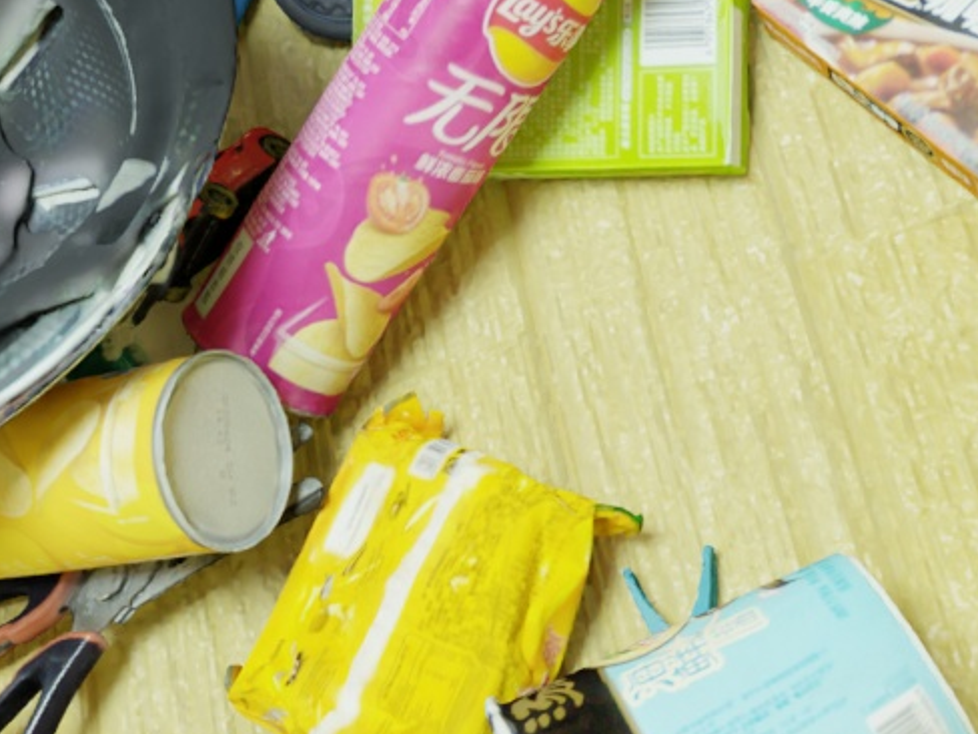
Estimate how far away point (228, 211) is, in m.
0.696
